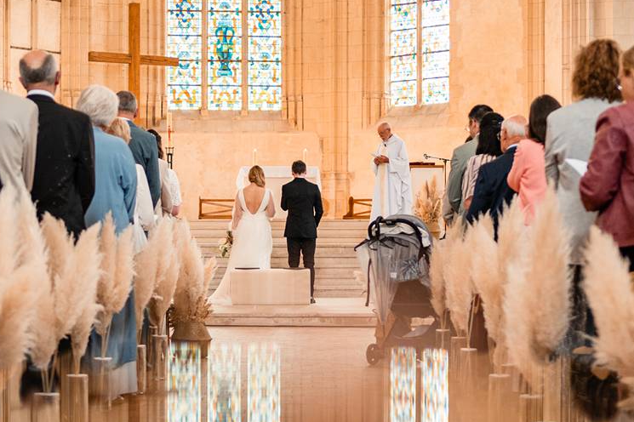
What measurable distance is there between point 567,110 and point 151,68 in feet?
54.9

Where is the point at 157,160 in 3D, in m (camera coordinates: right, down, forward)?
(-0.88, -0.28, 7.75)

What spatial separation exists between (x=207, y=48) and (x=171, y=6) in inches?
34.0

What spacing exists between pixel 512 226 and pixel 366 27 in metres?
17.7

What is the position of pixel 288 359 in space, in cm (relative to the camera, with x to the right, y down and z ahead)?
(-12, 62, 581)

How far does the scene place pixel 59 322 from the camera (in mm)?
3468

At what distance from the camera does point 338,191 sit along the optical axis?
853 inches

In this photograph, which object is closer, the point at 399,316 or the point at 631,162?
the point at 631,162

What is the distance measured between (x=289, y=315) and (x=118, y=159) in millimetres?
5264

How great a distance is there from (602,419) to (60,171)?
10.1 feet

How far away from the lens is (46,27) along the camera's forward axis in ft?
67.1

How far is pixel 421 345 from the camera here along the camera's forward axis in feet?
20.6

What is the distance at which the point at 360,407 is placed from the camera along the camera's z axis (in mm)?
3530

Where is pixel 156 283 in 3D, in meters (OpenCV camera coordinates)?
(-0.62, 0.28, 5.37)

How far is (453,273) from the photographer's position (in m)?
5.00

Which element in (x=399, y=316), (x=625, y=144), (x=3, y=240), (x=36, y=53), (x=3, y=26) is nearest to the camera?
(x=3, y=240)

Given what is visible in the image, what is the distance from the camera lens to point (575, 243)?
204 inches

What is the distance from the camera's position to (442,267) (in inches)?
237

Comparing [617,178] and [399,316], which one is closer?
[617,178]

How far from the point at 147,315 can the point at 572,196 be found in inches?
83.7

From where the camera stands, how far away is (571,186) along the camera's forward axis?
5235mm

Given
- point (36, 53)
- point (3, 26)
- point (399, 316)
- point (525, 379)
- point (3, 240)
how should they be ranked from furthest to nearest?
point (3, 26), point (399, 316), point (36, 53), point (525, 379), point (3, 240)

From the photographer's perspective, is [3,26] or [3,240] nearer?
[3,240]
